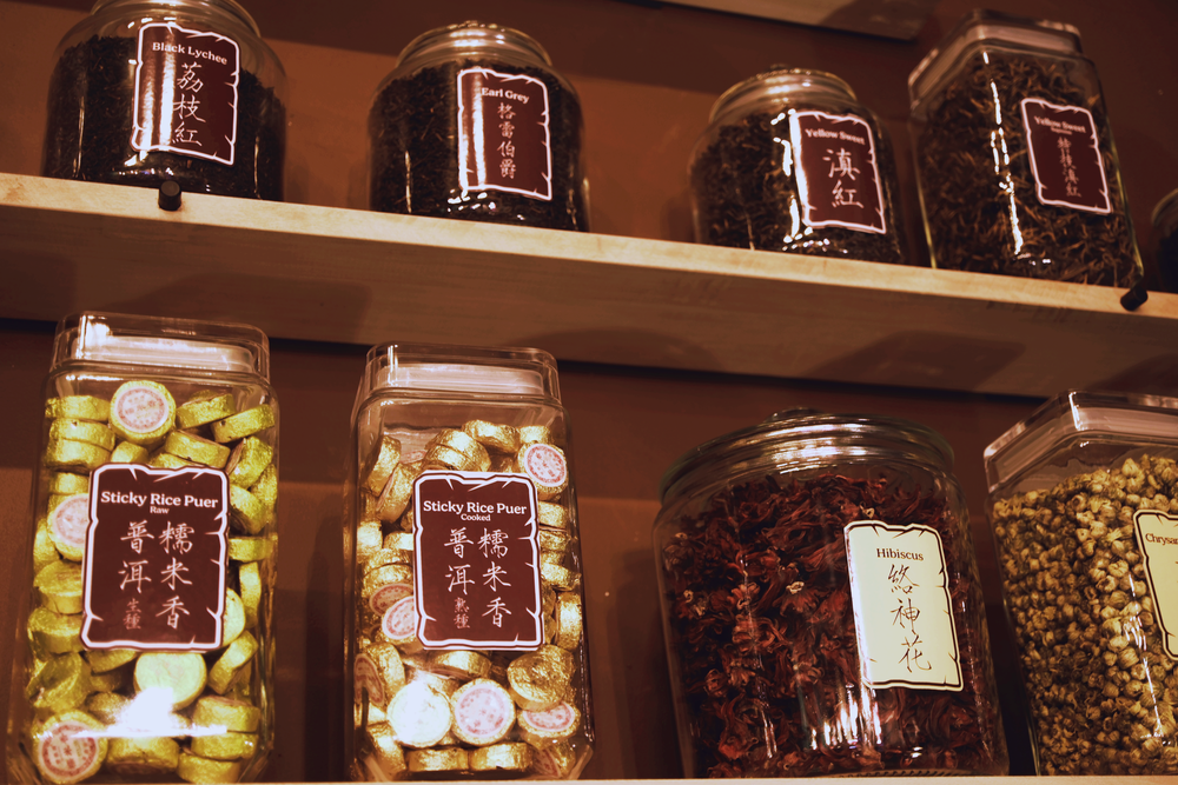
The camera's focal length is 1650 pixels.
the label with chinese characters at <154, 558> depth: 77.7 centimeters
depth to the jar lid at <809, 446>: 91.8 centimeters
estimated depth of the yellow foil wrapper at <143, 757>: 74.5 centimeters
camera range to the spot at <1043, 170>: 104.5 centimeters
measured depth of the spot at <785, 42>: 126.5 centimeters
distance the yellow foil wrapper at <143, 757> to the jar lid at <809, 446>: 39.2 centimeters
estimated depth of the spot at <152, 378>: 83.5 centimeters
